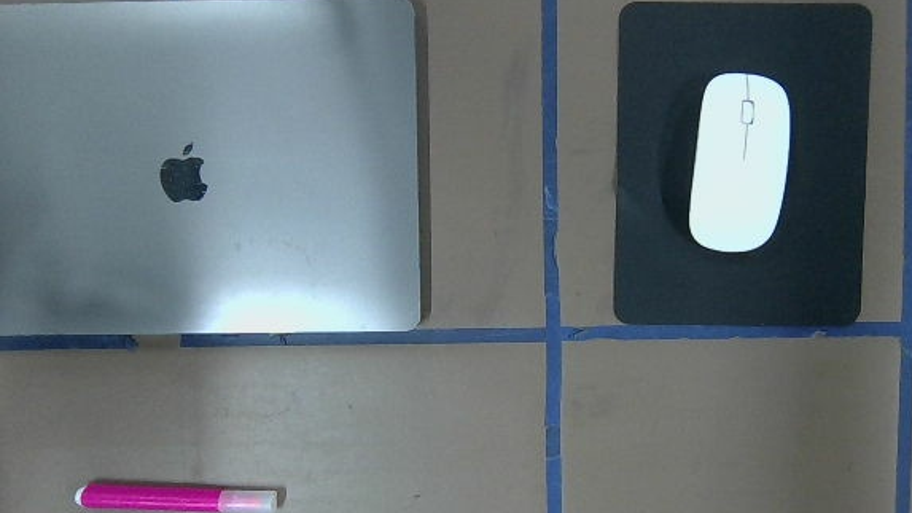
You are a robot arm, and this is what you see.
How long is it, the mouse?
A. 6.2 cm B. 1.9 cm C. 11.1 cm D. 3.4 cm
C
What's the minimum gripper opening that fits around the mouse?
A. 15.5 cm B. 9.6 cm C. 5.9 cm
C
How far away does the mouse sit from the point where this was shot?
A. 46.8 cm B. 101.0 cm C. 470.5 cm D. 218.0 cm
A
